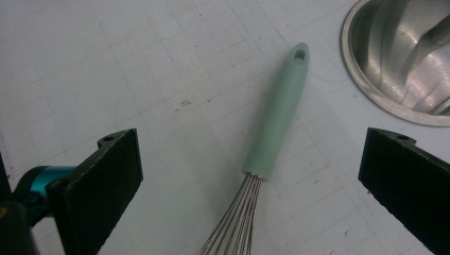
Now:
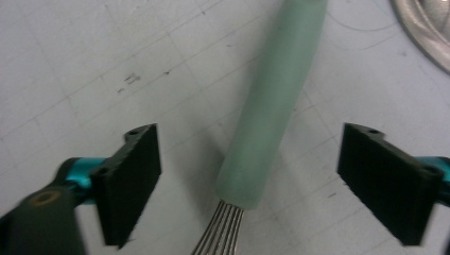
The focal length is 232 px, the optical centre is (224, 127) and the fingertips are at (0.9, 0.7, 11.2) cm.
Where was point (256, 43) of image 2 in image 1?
[266, 85]
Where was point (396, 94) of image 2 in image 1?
[352, 119]
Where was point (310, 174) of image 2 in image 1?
[301, 167]
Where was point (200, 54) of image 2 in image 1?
[230, 90]
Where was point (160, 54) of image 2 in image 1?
[205, 89]
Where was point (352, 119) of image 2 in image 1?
[326, 133]
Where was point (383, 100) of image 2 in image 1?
[344, 122]
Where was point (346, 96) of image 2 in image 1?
[322, 119]
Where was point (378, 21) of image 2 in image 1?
[338, 77]
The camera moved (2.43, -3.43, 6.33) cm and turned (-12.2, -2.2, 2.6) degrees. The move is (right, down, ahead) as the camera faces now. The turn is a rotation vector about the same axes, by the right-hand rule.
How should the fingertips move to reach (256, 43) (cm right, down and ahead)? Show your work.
Same point in image 1: (266, 85)
Lens distortion: small
Without the rotation = (266, 85) rotated by (12.2, 2.2, -2.6) degrees = (275, 28)
Parallax in x = 275 - 256 = 19 px
Pixels from centre = 275 - 224 = 51 px
Depth = (focal length * move right - pixels from centre * move ahead) / parallax = (232 * 2.43 - 51 * 6.33) / 19 = (563.76 - 322.83) / 19 = 240.93 / 19 = 12.7 cm
Right of the camera = (x - centre x) * depth / focal length = (256 - 224) * 12.7 / 232 = 1.8 cm
Down from the camera = (y - centre y) * depth / focal length = (43 - 127) * 12.7 / 232 = -4.6 cm
Offset = (right, down, depth) - fingertips = (1.8, -4.6, 12.7) - (0.9, 0.7, 11.2) = (0.9, -5.3, 1.5) cm
Between the fingers? no
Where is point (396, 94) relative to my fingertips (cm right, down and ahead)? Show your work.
Same point in image 1: (352, 119)
Lens distortion: small
Without the rotation = (352, 119) rotated by (12.2, 2.2, -2.6) degrees = (367, 61)
Parallax in y = 61 - 94 = -33 px
Pixels from centre = 61 - 127 = -66 px
Depth = (focal length * move down - pixels from centre * move ahead) / parallax = (232 * (-3.43) - (-66) * 6.33) / (-33) = (-795.76 - (-417.78)) / (-33) = -377.98 / (-33) = 11.5 cm
Right of the camera = (x - centre x) * depth / focal length = (396 - 224) * 11.5 / 232 = 8.5 cm
Down from the camera = (y - centre y) * depth / focal length = (94 - 127) * 11.5 / 232 = -1.6 cm
Offset = (right, down, depth) - fingertips = (8.5, -1.6, 11.5) - (0.9, 0.7, 11.2) = (7.6, -2.3, 0.3) cm
Between the fingers? no
